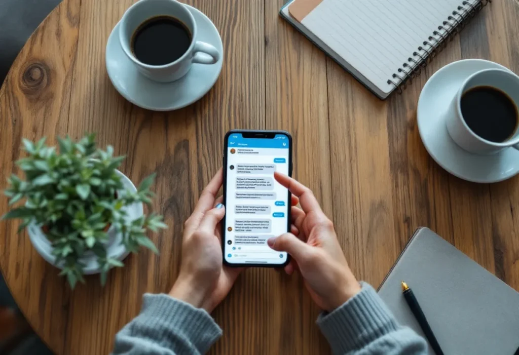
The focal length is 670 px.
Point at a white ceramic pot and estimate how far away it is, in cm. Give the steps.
Pixel: (89, 256)
Edge pixels: (41, 256), (143, 213)
Apparent size = sqrt((143 - 41)**2 + (256 - 213)**2) = 111 px
True size ~ 11.7 cm
Depth = focal length * true size / apparent size = 670 * 11.7 / 111 = 70.6 cm
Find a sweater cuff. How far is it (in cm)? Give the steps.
Pixel: (179, 320)
Edge pixels: (143, 305), (218, 338)
Apparent size = sqrt((218 - 143)**2 + (338 - 305)**2) = 82 px
True size ~ 8.7 cm
Depth = focal length * true size / apparent size = 670 * 8.7 / 82 = 71.1 cm
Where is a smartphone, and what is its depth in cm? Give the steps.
Pixel: (255, 196)
Edge pixels: (252, 266), (258, 131)
Apparent size = sqrt((258 - 252)**2 + (266 - 131)**2) = 135 px
True size ~ 15.6 cm
Depth = focal length * true size / apparent size = 670 * 15.6 / 135 = 77.4 cm
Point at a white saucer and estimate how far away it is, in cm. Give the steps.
Pixel: (168, 90)
Edge pixels: (113, 84), (222, 61)
Apparent size = sqrt((222 - 113)**2 + (84 - 61)**2) = 111 px
True size ~ 13.2 cm
Depth = focal length * true size / apparent size = 670 * 13.2 / 111 = 79.7 cm
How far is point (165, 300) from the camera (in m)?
0.71
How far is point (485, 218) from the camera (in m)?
0.80
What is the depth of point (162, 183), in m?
0.78
